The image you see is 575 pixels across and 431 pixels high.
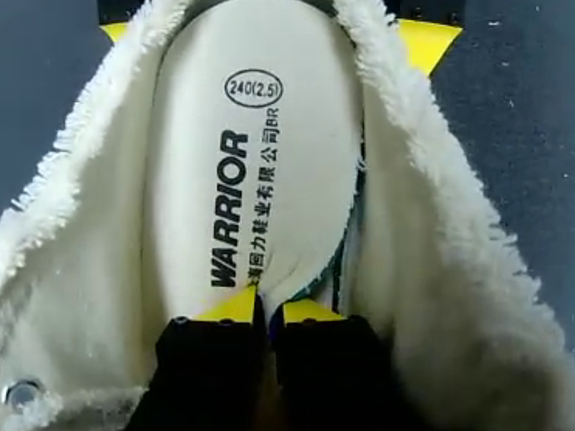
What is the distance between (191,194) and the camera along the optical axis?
3.86 inches

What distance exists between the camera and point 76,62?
0.118 meters

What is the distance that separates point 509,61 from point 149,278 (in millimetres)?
160

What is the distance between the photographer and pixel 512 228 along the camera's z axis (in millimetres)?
111

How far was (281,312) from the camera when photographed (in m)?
0.103

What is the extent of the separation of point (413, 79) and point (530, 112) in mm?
84

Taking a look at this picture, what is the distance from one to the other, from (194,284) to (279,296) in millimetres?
28

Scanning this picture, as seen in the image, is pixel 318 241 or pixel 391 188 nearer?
pixel 391 188

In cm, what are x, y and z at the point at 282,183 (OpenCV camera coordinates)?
(-0.1, -1.0, 9.8)

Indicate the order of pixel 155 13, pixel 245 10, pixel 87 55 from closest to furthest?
pixel 155 13, pixel 245 10, pixel 87 55

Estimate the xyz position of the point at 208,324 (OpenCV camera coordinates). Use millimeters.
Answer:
(-22, 31, 87)

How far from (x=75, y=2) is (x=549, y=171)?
23.8 centimetres

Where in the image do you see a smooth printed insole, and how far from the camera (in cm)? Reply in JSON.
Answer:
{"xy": [251, 148], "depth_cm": 9.6}

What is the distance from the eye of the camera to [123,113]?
69 millimetres

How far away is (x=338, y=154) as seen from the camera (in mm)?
95

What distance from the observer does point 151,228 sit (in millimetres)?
98

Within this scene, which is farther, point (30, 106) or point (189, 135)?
point (30, 106)

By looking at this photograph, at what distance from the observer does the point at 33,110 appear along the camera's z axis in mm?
123
